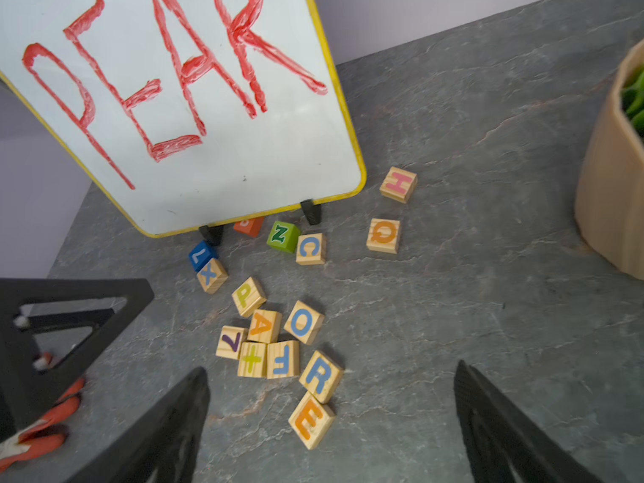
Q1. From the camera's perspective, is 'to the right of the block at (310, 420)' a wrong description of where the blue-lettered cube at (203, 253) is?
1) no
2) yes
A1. 2) yes

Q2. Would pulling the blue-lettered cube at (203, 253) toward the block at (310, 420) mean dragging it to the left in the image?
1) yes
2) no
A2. 2) no

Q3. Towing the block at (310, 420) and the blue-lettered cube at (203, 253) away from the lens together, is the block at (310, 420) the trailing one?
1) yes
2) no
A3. 1) yes

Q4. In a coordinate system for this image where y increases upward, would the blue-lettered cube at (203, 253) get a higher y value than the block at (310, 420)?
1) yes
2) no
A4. 1) yes

